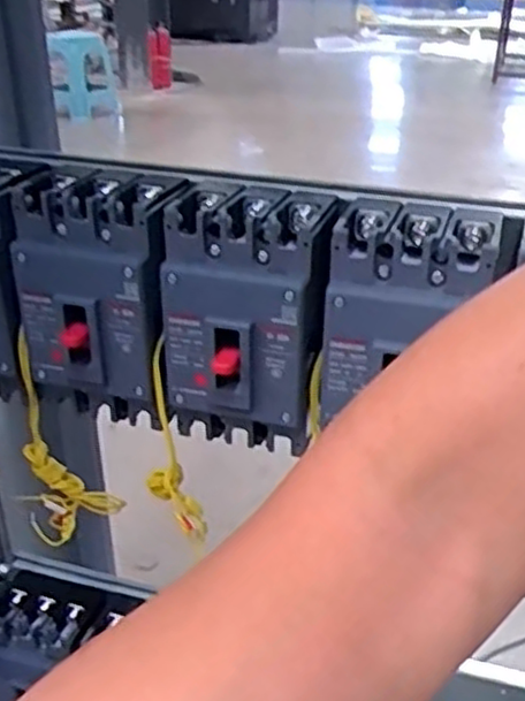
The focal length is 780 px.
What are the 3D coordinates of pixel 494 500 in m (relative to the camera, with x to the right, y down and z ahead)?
(0.071, 0.046, 0.234)

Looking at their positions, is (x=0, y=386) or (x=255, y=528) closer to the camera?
(x=255, y=528)

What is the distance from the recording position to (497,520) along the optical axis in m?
0.235

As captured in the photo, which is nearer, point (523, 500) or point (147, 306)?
point (523, 500)

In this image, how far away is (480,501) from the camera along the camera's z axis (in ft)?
0.768

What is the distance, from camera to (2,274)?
16.75 inches

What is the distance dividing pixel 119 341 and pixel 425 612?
240 millimetres

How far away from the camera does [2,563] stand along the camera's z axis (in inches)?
25.17

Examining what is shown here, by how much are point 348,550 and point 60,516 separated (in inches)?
12.59

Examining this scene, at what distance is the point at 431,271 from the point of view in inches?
14.13

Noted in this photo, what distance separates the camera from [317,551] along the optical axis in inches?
8.64

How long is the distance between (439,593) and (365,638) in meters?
0.030

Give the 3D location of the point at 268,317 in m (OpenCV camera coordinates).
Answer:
(0.003, -0.016, 0.383)

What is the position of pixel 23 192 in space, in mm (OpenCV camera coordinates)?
(-123, -81, 418)

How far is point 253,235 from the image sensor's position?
0.380m

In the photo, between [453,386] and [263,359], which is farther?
[263,359]

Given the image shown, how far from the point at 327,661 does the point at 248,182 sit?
11.17 inches

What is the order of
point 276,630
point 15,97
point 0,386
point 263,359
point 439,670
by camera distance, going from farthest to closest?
point 15,97 → point 0,386 → point 263,359 → point 439,670 → point 276,630

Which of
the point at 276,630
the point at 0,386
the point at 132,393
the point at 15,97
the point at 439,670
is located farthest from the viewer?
the point at 15,97

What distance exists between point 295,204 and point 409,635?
0.238 m

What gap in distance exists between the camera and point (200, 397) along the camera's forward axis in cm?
41.4

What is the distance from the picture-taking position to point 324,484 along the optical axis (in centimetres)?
23.8
